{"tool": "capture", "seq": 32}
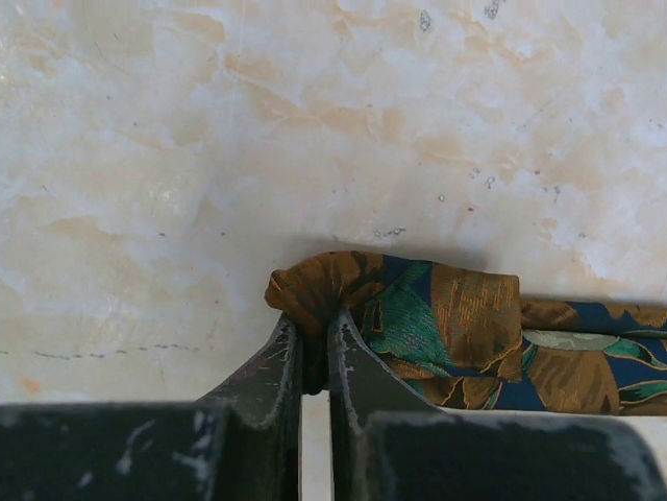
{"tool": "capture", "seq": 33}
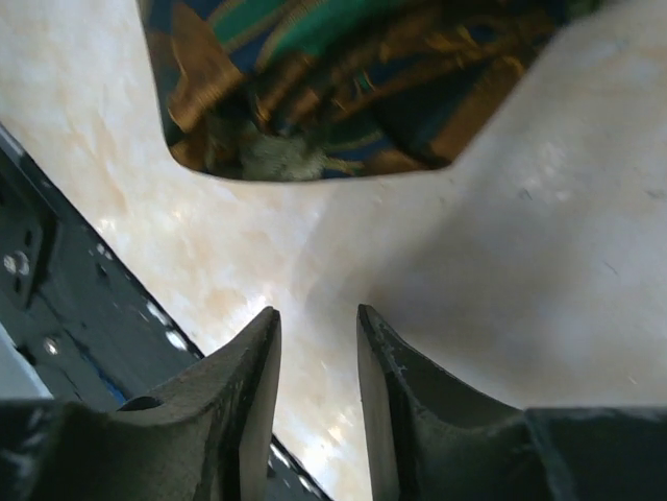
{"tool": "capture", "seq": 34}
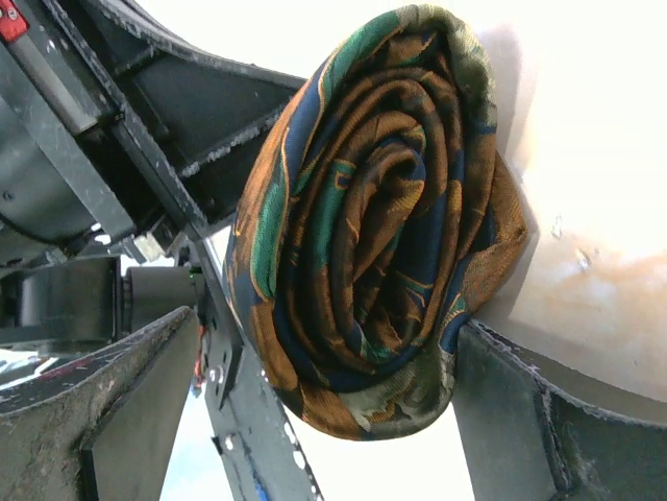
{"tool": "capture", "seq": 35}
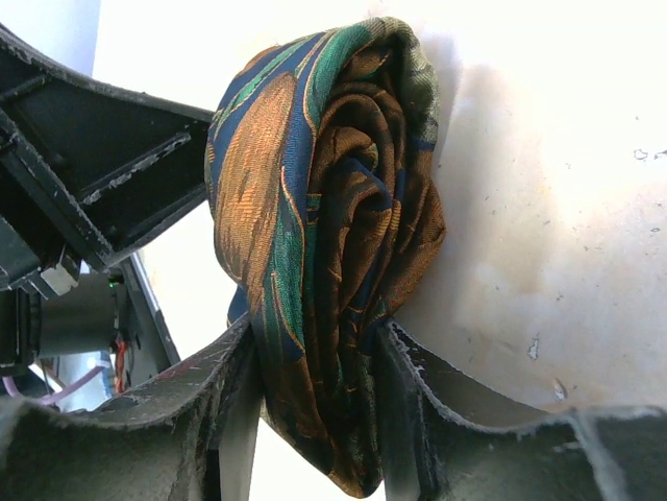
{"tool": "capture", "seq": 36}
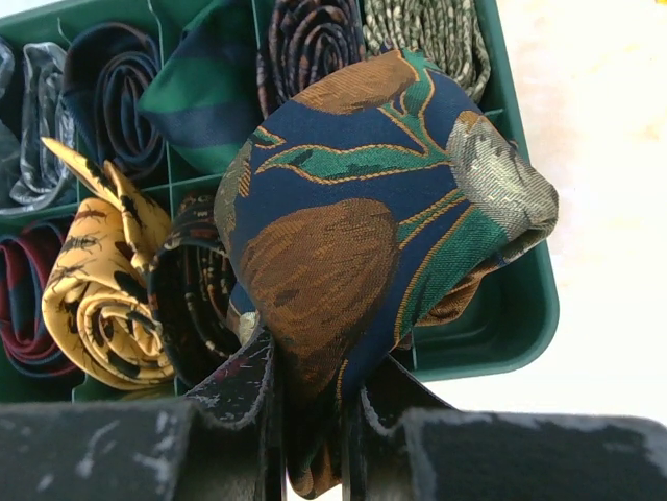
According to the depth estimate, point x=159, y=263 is 8 in from the camera.
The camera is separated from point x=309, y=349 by 4 in.
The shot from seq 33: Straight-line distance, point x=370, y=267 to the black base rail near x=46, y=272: 8 in.
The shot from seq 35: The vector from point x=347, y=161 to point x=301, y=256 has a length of 1 in.
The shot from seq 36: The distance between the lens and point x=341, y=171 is 4 in.
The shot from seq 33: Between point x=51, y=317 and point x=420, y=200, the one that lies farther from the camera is point x=51, y=317.
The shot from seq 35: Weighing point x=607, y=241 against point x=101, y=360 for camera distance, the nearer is point x=607, y=241.
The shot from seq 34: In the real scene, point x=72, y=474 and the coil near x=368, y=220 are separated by 3 in, point to point.
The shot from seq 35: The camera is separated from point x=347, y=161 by 4 in.
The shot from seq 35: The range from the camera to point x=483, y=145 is 5 in.
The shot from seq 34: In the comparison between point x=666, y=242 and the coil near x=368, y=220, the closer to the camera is point x=666, y=242.
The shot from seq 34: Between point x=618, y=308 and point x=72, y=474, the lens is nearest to point x=72, y=474.
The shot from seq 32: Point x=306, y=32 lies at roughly 5 in from the camera.
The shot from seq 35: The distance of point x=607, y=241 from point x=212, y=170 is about 4 in.
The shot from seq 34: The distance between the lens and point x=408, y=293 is 5 in.
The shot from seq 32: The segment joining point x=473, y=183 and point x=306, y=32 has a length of 3 in.
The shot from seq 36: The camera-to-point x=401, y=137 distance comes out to 4 in.
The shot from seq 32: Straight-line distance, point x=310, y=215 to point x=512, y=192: 3 in.
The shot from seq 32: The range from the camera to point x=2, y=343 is 5 in.
